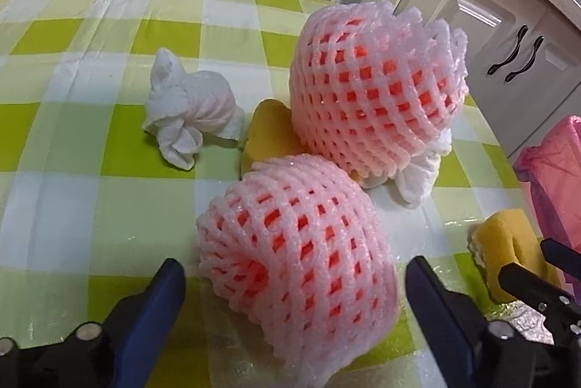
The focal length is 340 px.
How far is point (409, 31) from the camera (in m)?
0.107
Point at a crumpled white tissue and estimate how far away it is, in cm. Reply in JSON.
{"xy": [188, 111], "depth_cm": 16.1}
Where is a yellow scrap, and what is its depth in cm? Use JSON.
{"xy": [271, 133], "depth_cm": 18.3}
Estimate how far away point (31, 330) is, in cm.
10.8
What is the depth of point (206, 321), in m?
0.144
